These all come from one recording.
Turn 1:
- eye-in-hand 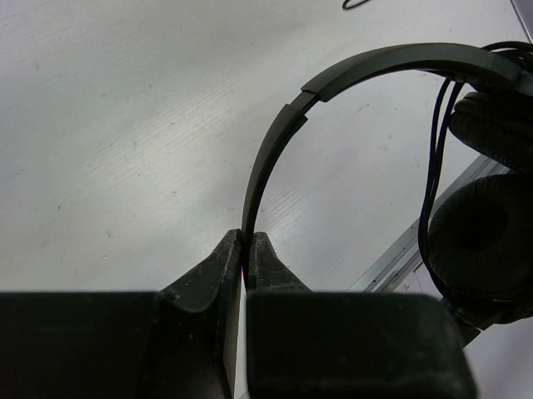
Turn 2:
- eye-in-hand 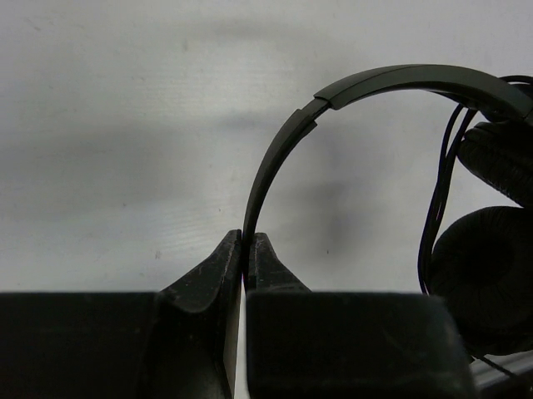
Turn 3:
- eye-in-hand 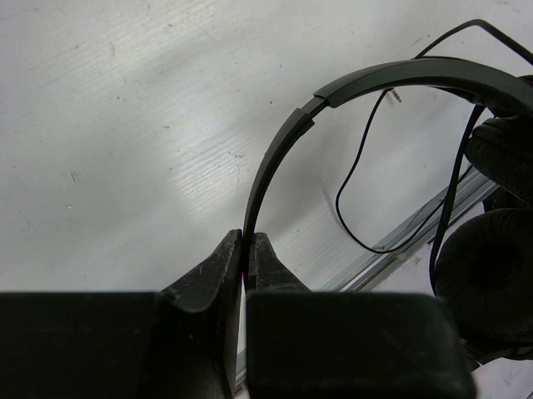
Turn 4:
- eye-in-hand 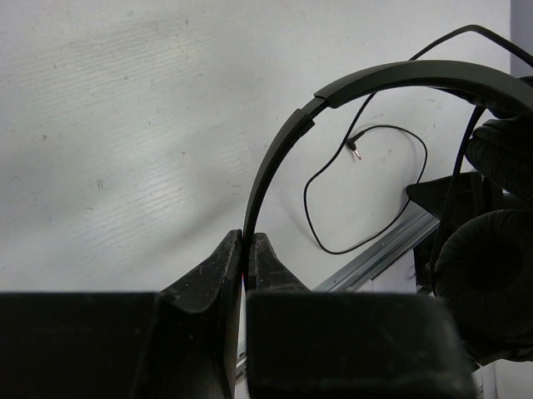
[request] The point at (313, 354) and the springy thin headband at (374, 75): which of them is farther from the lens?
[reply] Probably the springy thin headband at (374, 75).
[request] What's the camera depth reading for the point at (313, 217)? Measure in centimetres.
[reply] 35.7 cm, roughly.
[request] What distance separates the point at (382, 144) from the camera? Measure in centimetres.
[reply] Maybe 39.8 cm.
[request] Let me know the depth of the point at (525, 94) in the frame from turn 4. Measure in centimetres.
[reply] The camera is 11.4 cm from the point at (525, 94) in the frame from turn 4.
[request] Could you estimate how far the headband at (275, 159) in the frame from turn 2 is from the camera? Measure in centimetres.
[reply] I'd estimate 11.6 cm.
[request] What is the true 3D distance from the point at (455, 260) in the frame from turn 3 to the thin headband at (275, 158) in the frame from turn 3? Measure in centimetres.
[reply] Around 11.3 cm.
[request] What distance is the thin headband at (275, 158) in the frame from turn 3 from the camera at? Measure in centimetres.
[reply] That's 11.5 cm.
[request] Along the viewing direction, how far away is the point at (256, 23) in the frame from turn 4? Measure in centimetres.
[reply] It's about 28.0 cm away.
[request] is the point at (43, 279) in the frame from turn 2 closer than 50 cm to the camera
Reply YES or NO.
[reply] YES
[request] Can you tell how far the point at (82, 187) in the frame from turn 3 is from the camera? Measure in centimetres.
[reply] Approximately 21.1 cm.
